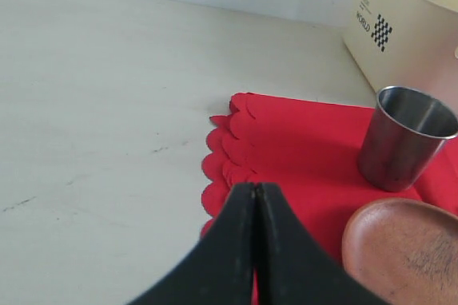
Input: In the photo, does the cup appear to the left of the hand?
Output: no
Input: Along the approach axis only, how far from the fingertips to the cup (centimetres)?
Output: 19.8 centimeters
